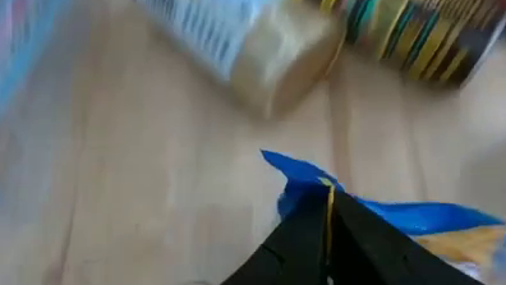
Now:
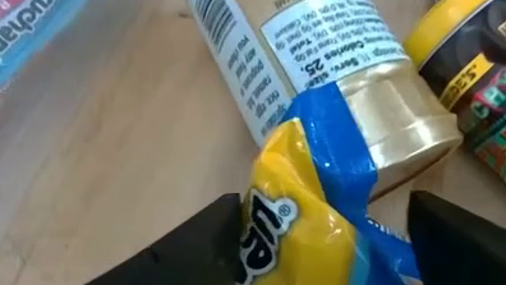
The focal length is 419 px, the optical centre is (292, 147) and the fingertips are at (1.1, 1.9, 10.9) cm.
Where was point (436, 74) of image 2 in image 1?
out of view
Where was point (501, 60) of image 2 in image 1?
out of view
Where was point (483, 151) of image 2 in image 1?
[358, 37]
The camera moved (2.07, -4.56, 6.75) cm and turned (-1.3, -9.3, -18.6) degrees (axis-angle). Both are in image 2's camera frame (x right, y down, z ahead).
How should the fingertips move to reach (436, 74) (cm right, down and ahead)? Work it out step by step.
Same point in image 1: out of view, so can't triangulate
Depth: about 15.2 cm
Right of the camera = (x - centre x) * depth / focal length = (436 - 292) * 15.2 / 419 = 5.2 cm
Down from the camera = (y - centre y) * depth / focal length = (74 - 147) * 15.2 / 419 = -2.6 cm
Offset = (right, down, depth) - fingertips = (5.2, -2.6, 15.2) - (1.1, 1.9, 10.9) = (4.1, -4.5, 4.3) cm
Between the fingers? no
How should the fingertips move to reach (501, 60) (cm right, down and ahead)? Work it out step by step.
Same point in image 1: out of view, so can't triangulate
Depth: about 14.1 cm
Right of the camera = (x - centre x) * depth / focal length = (501 - 292) * 14.1 / 419 = 7.0 cm
Down from the camera = (y - centre y) * depth / focal length = (60 - 147) * 14.1 / 419 = -2.9 cm
Offset = (right, down, depth) - fingertips = (7.0, -2.9, 14.1) - (1.1, 1.9, 10.9) = (5.9, -4.8, 3.2) cm
Between the fingers? no
